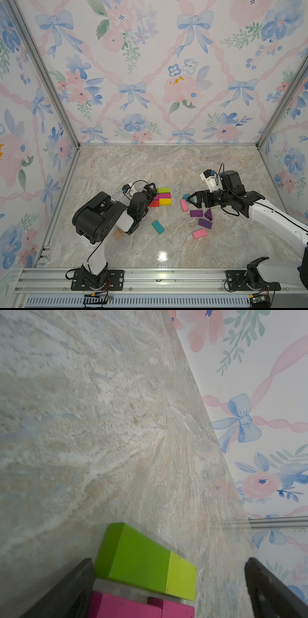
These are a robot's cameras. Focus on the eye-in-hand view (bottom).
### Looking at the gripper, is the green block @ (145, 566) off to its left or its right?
Left

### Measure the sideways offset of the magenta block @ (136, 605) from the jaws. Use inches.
Left 0.8 inches

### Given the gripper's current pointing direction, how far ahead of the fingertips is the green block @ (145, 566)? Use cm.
Roughly 1.4 centimetres

